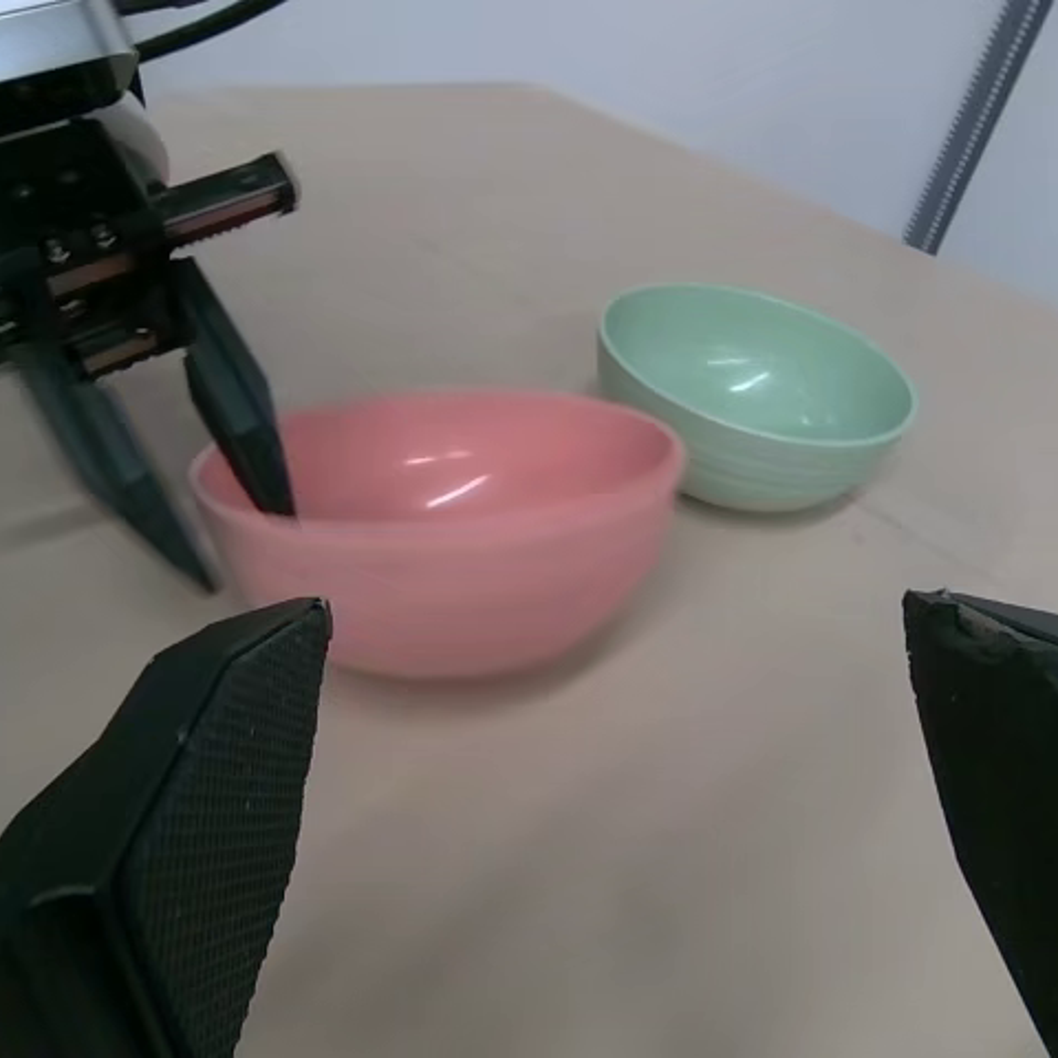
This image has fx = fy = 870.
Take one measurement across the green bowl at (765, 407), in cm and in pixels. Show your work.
True span ≈ 11.1 cm
Endpoints: (601, 353), (889, 449)
Apparent span = √((889 − 601)² + (449 − 353)²) = 304 px
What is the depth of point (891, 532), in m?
0.351
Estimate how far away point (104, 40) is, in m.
0.167
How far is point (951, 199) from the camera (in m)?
0.887
